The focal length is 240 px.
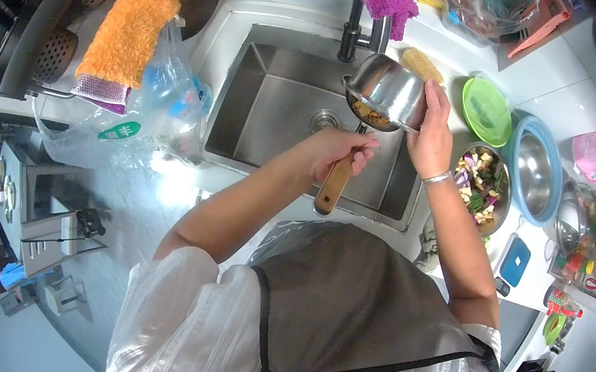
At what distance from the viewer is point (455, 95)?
0.554 meters

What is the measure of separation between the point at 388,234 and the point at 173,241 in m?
0.483

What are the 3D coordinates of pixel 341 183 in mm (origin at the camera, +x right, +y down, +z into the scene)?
(57, -3, 307)

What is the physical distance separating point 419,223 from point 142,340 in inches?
24.75

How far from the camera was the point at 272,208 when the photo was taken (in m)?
0.326

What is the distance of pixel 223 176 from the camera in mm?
595

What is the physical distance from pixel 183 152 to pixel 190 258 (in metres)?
0.381

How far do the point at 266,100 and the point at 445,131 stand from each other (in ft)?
2.127

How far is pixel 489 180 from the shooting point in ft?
1.546

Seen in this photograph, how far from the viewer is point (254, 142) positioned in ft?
2.684

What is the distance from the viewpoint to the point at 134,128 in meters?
0.365

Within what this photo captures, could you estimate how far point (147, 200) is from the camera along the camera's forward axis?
1.531 meters

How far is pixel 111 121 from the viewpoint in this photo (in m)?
0.320

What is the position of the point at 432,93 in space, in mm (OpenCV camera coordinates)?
(201, -144, 290)

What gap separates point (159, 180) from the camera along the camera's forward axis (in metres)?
1.524

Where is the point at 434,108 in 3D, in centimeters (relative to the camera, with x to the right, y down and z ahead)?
(20.0, -12.0, 29.2)
